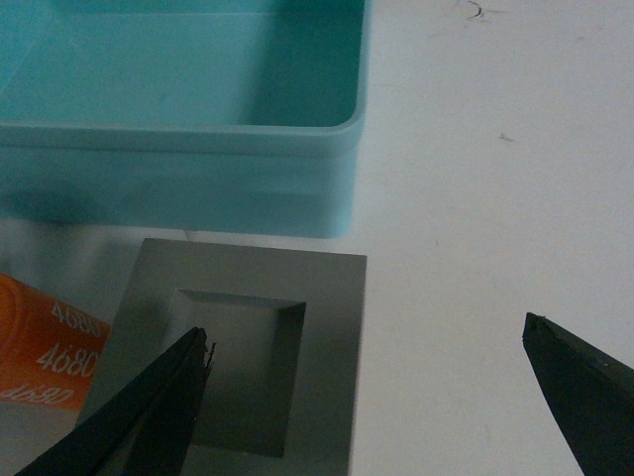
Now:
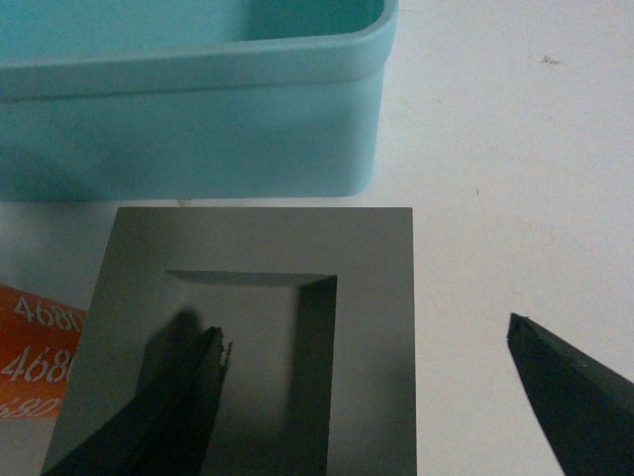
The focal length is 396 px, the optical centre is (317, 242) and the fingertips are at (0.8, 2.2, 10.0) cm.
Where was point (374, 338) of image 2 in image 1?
[329, 352]
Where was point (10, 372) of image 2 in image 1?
[43, 362]
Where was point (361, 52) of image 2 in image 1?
[336, 140]
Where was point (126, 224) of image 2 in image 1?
[149, 252]
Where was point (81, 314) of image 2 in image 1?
[98, 322]
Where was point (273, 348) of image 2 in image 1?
[254, 355]
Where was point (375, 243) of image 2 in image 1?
[335, 280]
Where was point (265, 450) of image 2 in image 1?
[240, 430]
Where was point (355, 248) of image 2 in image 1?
[319, 283]
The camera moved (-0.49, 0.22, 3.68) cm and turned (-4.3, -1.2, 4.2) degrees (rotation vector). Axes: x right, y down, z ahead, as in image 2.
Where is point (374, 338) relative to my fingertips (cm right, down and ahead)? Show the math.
In image 1: (329, 352)
Lens distortion: small
Without the rotation = (329, 352) rotated by (4.3, 1.2, -4.2) degrees = (344, 319)
Parallax in x = 344 - 374 = -30 px
Pixels from centre = 344 - 317 = 27 px
Depth = (focal length · move right - pixels from centre · move ahead) / parallax = (396 · (-0.49) - 27 · 3.68) / (-30) = (-194.04 - 99.36) / (-30) = -293.4 / (-30) = 9.8 cm
Right of the camera = (x - centre x) · depth / focal length = (374 - 317) · 9.8 / 396 = 1.4 cm
Down from the camera = (y - centre y) · depth / focal length = (338 - 242) · 9.8 / 396 = 2.4 cm
From the fingertips = (right, down, depth) - fingertips = (1.4, 2.4, 9.8) - (0.8, 2.2, 10.0) = (0.6, 0.2, -0.2) cm
Between the fingers? yes
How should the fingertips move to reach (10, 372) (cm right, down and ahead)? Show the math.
In image 1: (43, 362)
Lens distortion: small
Without the rotation = (43, 362) rotated by (4.3, 1.2, -4.2) degrees = (69, 347)
Parallax in x = 69 - 10 = 59 px
Pixels from centre = 69 - 317 = -248 px
Depth = (focal length · move right - pixels from centre · move ahead) / parallax = (396 · (-0.49) - (-248) · 3.68) / 59 = (-194.04 - (-912.64)) / 59 = 718.6 / 59 = 12.2 cm
Right of the camera = (x - centre x) · depth / focal length = (10 - 317) · 12.2 / 396 = -9.5 cm
Down from the camera = (y - centre y) · depth / focal length = (372 - 242) · 12.2 / 396 = 4.0 cm
From the fingertips = (right, down, depth) - fingertips = (-9.5, 4.0, 12.2) - (0.8, 2.2, 10.0) = (-10.3, 1.8, 2.2) cm
Between the fingers? no
